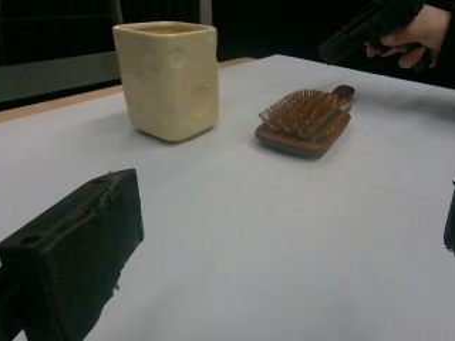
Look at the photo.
1. Which side of centre, right or left, is the only one the wooden hairbrush is present in?
Right.
2. Shifting my gaze from the wooden hairbrush to the cup in this shot, do my eyes move left or right?
Left.
3. If you crop this photo from the top edge downward, is the wooden hairbrush the last of the two to be cut away, compared with the cup?
Yes.
